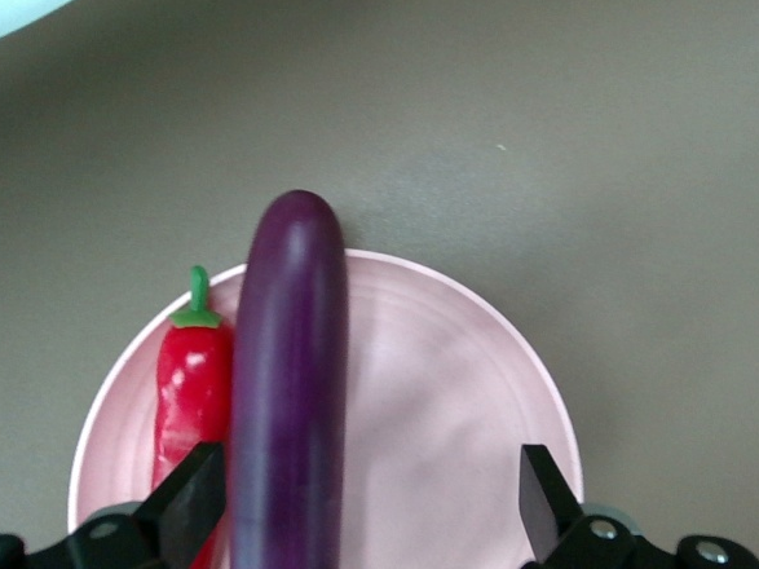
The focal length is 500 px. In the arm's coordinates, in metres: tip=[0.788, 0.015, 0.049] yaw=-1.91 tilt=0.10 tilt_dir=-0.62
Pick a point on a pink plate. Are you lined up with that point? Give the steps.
Pink plate: pixel (428, 414)
Where the gripper would land: (378, 411)
Error right in the image: about 0.022 m
Error up in the image: about -0.002 m
Image right, in the arm's axes = (cos(yaw), sin(yaw)) = (cos(-1.91), sin(-1.91)) = (-0.333, -0.943)
Image up, in the arm's axes = (-sin(yaw), cos(yaw)) = (0.943, -0.333)
Move = error right * image right + error up * image up = 0.022 * (-0.333, -0.943) + (-0.002) * (0.943, -0.333) = (-0.009, -0.020) m
Target = tip + move = (0.788, 0.015) + (-0.009, -0.020) = (0.779, -0.005) m
Distance to move = sqrt((-0.009)^2 + (-0.020)^2) = 0.022 m
Lined up (within 0.02 m)? 0.022 >= 0.02, so no
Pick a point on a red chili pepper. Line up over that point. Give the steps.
Red chili pepper: pixel (193, 389)
Where the gripper would land: (378, 411)
Error right in the image: about -0.066 m
Error up in the image: about 0.018 m
Image right, in the arm's axes = (cos(yaw), sin(yaw)) = (cos(-1.91), sin(-1.91)) = (-0.333, -0.943)
Image up, in the arm's axes = (-sin(yaw), cos(yaw)) = (0.943, -0.333)
Move = error right * image right + error up * image up = -0.066 * (-0.333, -0.943) + 0.018 * (0.943, -0.333) = (0.039, 0.056) m
Target = tip + move = (0.788, 0.015) + (0.039, 0.056) = (0.827, 0.071) m
Distance to move = sqrt(0.039^2 + 0.056^2) = 0.068 m
Lined up before moving (within 0.02 m)? 0.068 >= 0.02, so no
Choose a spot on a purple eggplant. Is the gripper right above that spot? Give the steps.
Purple eggplant: pixel (290, 389)
Where the gripper would land: (378, 411)
Error right in the image: about -0.028 m
Error up in the image: about 0.021 m
Image right, in the arm's axes = (cos(yaw), sin(yaw)) = (cos(-1.91), sin(-1.91)) = (-0.333, -0.943)
Image up, in the arm's axes = (-sin(yaw), cos(yaw)) = (0.943, -0.333)
Move = error right * image right + error up * image up = -0.028 * (-0.333, -0.943) + 0.021 * (0.943, -0.333) = (0.029, 0.019) m
Target = tip + move = (0.788, 0.015) + (0.029, 0.019) = (0.817, 0.034) m
Distance to move = sqrt(0.029^2 + 0.019^2) = 0.035 m
Lined up (within 0.02 m)? 0.035 >= 0.02, so no
